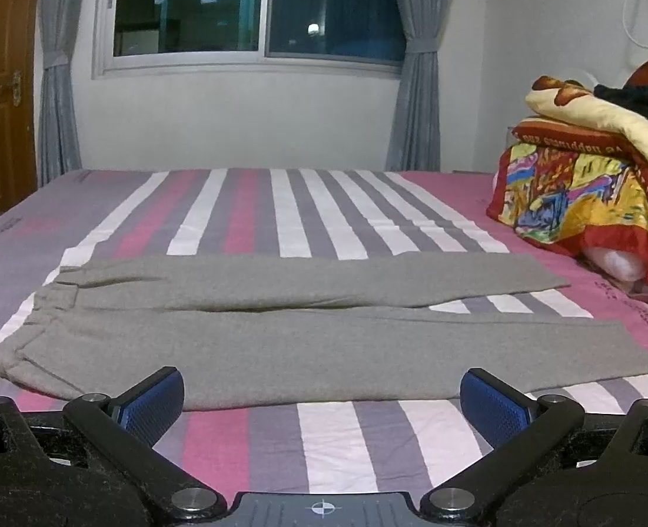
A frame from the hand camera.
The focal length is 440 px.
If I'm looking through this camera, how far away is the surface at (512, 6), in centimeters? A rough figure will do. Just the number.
183
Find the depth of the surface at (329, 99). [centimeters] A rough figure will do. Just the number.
216
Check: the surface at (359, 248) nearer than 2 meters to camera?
yes
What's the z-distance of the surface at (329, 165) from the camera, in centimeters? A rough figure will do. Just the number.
227
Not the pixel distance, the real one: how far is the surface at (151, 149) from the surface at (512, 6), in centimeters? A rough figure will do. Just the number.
197
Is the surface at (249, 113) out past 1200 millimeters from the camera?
yes
